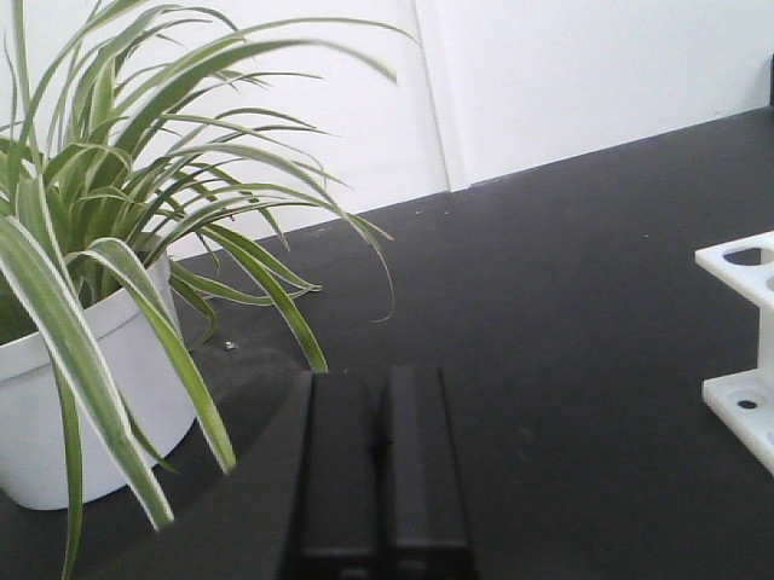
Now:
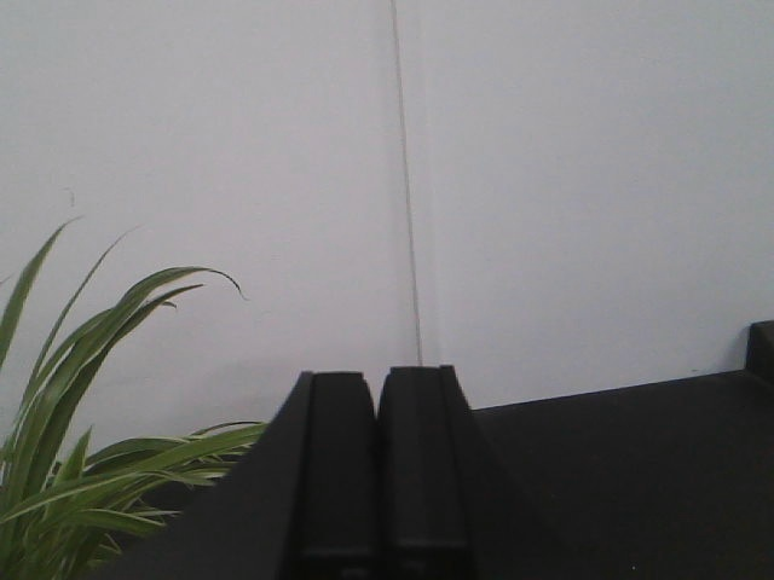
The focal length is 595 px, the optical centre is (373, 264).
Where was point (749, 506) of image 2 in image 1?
[766, 188]
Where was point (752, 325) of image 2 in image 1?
[772, 57]
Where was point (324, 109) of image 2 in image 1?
out of view
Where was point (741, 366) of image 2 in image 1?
[766, 103]
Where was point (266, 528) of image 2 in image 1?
on the gripper
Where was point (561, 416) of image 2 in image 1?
[580, 167]
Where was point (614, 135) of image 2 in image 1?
out of view
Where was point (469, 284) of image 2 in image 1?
[475, 42]
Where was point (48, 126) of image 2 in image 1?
out of view
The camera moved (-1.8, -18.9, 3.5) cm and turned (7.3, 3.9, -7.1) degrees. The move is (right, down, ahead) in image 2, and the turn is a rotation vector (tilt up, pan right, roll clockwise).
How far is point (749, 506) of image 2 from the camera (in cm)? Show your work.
Same point in image 1: (766, 188)
Lens distortion: small
Without the rotation = (766, 188) rotated by (-7.3, -3.9, 7.1) degrees = (711, 310)
Parallax in y = 310 - 506 = -196 px
Pixels from centre = 310 - 264 = 46 px
Depth = (focal length * move down - pixels from centre * move ahead) / parallax = (595 * (-18.9) - 46 * 3.5) / (-196) = (-11245.5 - 161) / (-196) = -11406.5 / (-196) = 58.2 cm
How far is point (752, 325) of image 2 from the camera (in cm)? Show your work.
Same point in image 1: (772, 57)
Lens distortion: small
Without the rotation = (772, 57) rotated by (-7.3, -3.9, 7.1) degrees = (721, 190)
Parallax in y = 190 - 325 = -135 px
Pixels from centre = 190 - 264 = -74 px
Depth = (focal length * move down - pixels from centre * move ahead) / parallax = (595 * (-18.9) - (-74) * 3.5) / (-135) = (-11245.5 - (-259)) / (-135) = -10986.5 / (-135) = 81.4 cm
